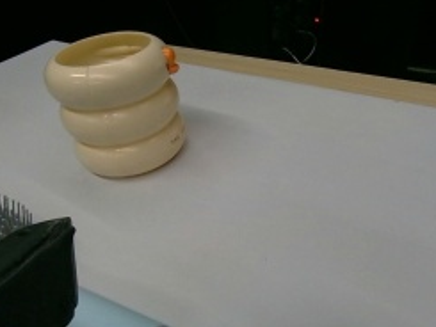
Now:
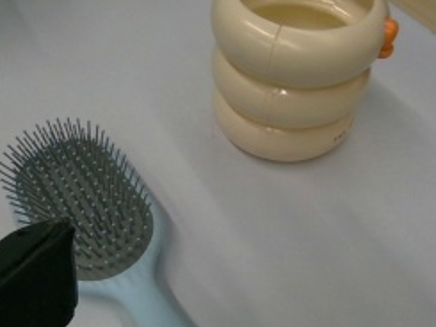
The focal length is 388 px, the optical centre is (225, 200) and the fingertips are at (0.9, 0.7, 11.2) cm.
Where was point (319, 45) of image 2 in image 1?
[119, 69]
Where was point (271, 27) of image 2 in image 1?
[81, 70]
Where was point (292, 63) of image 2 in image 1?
[106, 88]
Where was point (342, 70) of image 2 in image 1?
[146, 82]
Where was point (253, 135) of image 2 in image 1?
[109, 159]
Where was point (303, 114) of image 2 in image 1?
[137, 126]
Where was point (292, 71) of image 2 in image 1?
[109, 94]
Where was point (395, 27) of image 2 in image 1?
[172, 52]
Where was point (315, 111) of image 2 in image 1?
[146, 120]
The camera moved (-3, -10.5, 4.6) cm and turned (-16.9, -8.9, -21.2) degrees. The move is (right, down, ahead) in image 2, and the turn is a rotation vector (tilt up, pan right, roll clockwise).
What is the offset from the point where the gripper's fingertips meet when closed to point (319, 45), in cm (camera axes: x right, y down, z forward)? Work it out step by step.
In image 1: (119, 69)
Lens distortion: small
Without the rotation = (119, 69) rotated by (16.9, 8.9, 21.2) degrees = (253, -95)
Disparity in y = -95 − 45 = -140 px
Pixels from centre = -95 − 200 = -295 px
Depth = (focal length × move down − pixels from centre × move ahead) ÷ disparity = (388 × (-10.5) − (-295) × 4.6) ÷ (-140) = (-4074 − (-1357)) ÷ (-140) = -2717 ÷ (-140) = 19.4 cm
Right of the camera = (x − centre x) × depth ÷ focal length = (319 − 225) × 19.4 ÷ 388 = 4.7 cm
Down from the camera = (y − centre y) × depth ÷ focal length = (45 − 200) × 19.4 ÷ 388 = -7.8 cm
From the fingertips = (right, down, depth) − fingertips = (4.7, -7.8, 19.4) − (0.9, 0.7, 11.2) = (3.8, -8.5, 8.2) cm
If I closed now, would that point be between the fingertips? no
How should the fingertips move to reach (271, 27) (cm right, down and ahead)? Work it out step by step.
In image 1: (81, 70)
Lens distortion: small
Without the rotation = (81, 70) rotated by (16.9, 8.9, 21.2) degrees = (213, -107)
Disparity in y = -107 − 27 = -134 px
Pixels from centre = -107 − 200 = -307 px
Depth = (focal length × move down − pixels from centre × move ahead) ÷ disparity = (388 × (-10.5) − (-307) × 4.6) ÷ (-134) = (-4074 − (-1412.2)) ÷ (-134) = -2661.8 ÷ (-134) = 19.9 cm
Right of the camera = (x − centre x) × depth ÷ focal length = (271 − 225) × 19.9 ÷ 388 = 2.4 cm
Down from the camera = (y − centre y) × depth ÷ focal length = (27 − 200) × 19.9 ÷ 388 = -8.9 cm
From the fingertips = (right, down, depth) − fingertips = (2.4, -8.9, 19.9) − (0.9, 0.7, 11.2) = (1.5, -9.6, 8.7) cm
If I closed now, would that point be between the fingertips? no
